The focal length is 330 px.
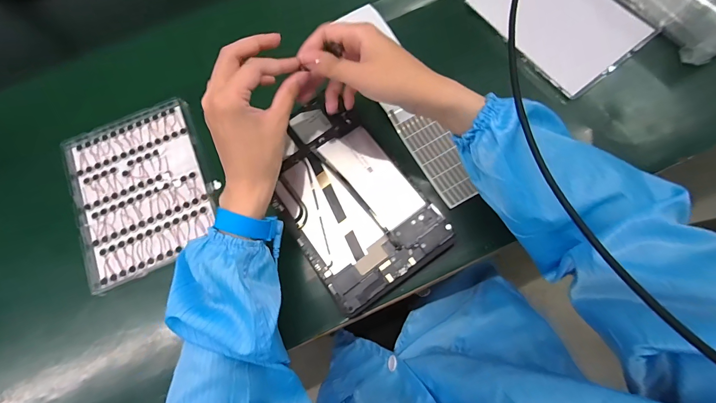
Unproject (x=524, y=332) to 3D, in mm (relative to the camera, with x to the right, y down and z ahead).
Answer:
(260, 204, 513)

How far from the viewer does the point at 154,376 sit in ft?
1.225

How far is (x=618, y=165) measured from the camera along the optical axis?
0.301 meters

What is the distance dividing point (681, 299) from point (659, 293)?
0.012 m

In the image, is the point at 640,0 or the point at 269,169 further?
the point at 640,0

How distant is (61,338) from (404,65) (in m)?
0.494

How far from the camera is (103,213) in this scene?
0.422m

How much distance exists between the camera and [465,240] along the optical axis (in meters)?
0.392

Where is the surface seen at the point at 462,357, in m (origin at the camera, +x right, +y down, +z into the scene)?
(0.115, 0.171, 0.362)

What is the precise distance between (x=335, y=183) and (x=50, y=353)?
387 mm

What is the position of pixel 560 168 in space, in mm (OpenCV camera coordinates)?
(181, -30, 293)

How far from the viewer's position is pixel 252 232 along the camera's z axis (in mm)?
313

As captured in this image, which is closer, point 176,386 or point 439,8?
point 176,386

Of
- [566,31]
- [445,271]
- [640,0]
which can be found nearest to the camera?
[445,271]

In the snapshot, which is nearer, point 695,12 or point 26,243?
point 695,12

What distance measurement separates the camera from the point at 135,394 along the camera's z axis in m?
0.370

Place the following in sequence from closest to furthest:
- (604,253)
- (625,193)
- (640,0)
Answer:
(604,253) → (625,193) → (640,0)

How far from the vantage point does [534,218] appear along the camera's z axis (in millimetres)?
298

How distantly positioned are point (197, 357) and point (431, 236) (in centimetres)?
25.6

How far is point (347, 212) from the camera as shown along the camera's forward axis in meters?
0.384

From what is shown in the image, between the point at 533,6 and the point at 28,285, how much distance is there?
82.2 cm

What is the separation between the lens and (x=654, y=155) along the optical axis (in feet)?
1.466

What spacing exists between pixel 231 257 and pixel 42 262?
342mm
